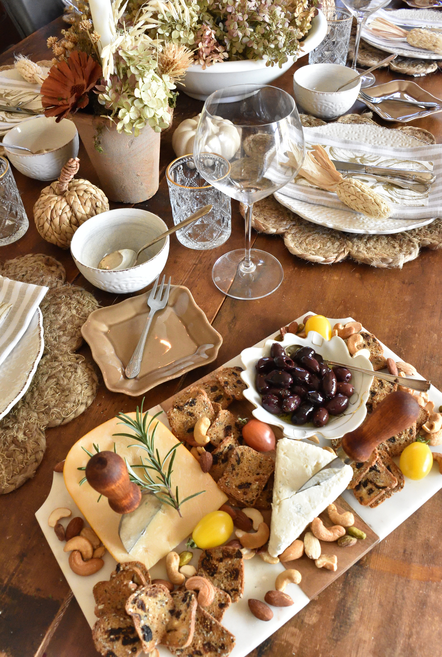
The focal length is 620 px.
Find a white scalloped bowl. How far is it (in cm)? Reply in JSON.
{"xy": [327, 353], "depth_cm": 58.1}
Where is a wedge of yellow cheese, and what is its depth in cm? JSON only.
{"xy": [165, 516], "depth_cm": 49.6}
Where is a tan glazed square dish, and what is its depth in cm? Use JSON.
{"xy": [163, 341], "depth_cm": 62.7}
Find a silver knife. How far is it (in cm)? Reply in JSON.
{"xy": [370, 435], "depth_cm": 45.3}
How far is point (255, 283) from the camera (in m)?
0.695
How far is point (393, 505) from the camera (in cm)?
50.5
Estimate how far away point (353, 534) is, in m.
0.490
